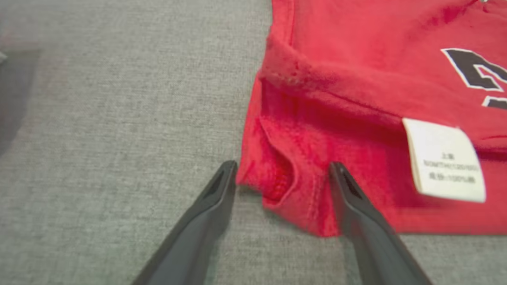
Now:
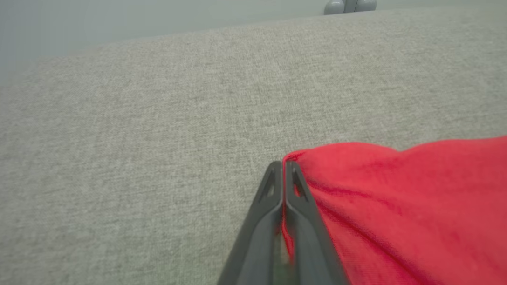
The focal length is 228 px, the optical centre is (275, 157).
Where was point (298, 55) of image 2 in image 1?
out of view
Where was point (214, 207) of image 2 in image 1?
[227, 13]
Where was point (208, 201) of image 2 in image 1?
[224, 11]
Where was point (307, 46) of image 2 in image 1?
out of view
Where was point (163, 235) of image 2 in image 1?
[197, 16]
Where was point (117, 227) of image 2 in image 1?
[170, 10]
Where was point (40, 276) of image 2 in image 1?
[122, 18]
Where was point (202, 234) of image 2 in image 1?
[218, 19]
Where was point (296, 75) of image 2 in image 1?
out of view
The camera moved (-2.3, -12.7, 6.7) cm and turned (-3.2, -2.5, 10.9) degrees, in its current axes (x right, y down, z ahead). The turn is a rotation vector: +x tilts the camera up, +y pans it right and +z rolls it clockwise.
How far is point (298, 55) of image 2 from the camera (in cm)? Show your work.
In image 1: out of view, so can't triangulate
Estimated depth ≈ 14.6 cm
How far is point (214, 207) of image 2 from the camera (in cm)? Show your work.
In image 1: (227, 13)
Lens distortion: small
Without the rotation = (227, 13) rotated by (3.2, 2.5, -10.9) degrees = (208, 8)
Parallax in y = 8 − 207 = -199 px
Pixels from centre = 8 − 157 = -149 px
Depth = (focal length × move down − pixels from centre × move ahead) / parallax = (228 × (-12.7) − (-149) × 6.7) / (-199) = (-2895.6 − (-998.3)) / (-199) = -1897.3 / (-199) = 9.5 cm
